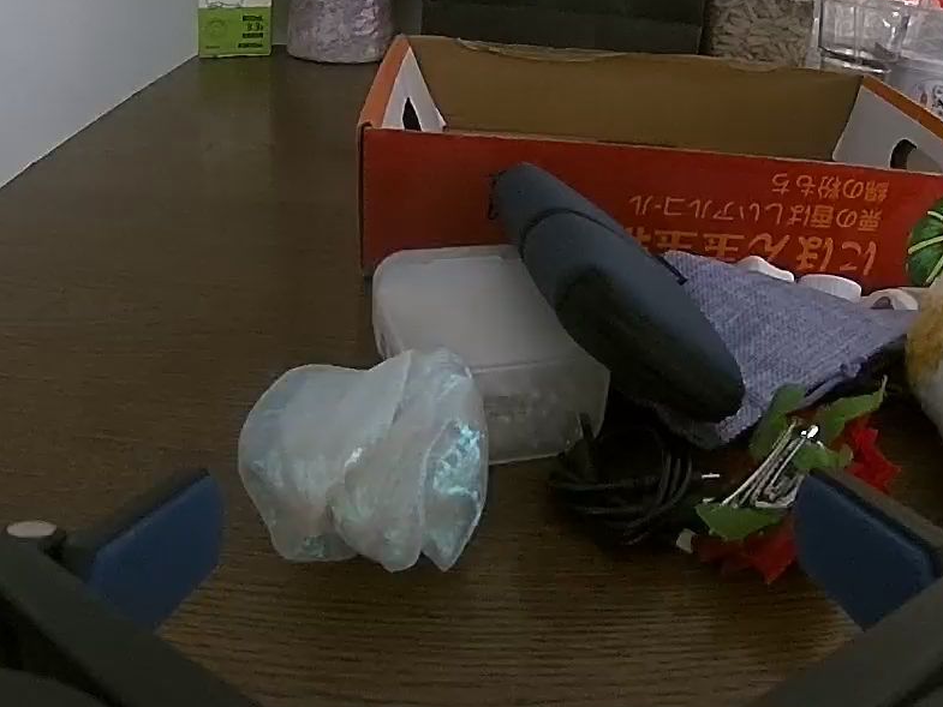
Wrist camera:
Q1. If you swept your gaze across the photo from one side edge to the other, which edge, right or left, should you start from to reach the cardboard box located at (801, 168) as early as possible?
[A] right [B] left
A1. A

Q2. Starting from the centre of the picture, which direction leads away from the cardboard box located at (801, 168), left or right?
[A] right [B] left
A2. B

